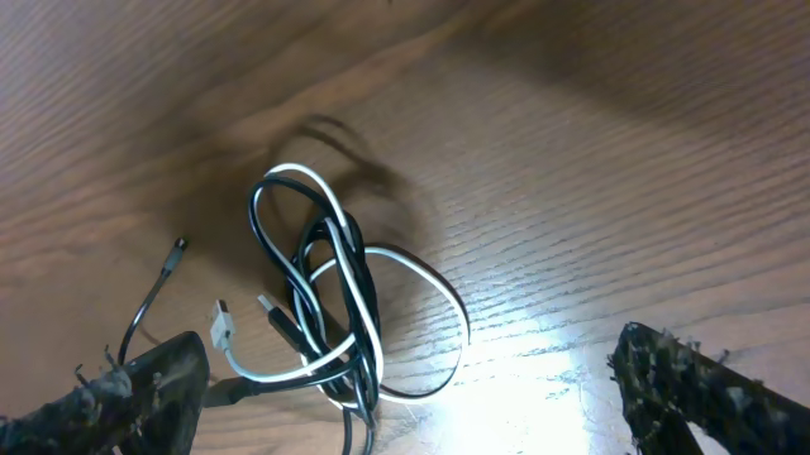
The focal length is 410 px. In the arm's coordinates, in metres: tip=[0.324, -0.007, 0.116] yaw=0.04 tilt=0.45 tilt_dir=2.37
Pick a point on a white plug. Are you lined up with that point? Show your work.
White plug: at (223, 329)
Going straight down, the gripper lands at: (479, 268)
Offset right in the image ≈ -0.163 m
Offset up in the image ≈ -0.052 m
Image right, in the arm's axes = (cos(yaw), sin(yaw)) = (cos(0.04), sin(0.04)) = (0.999, 0.040)
Image up, in the arm's axes = (-sin(yaw), cos(yaw)) = (-0.040, 0.999)
Move = offset right × image right + offset up × image up = -0.163 × (0.999, 0.040) + (-0.052) × (-0.040, 0.999) = (-0.161, -0.058) m
New position = tip + move = (0.324, -0.007) + (-0.161, -0.058) = (0.163, -0.065) m
Distance to move = √((-0.161)² + (-0.058)²) = 0.171 m
Lined up (within 0.02 m)? 0.171 ≥ 0.02, so no
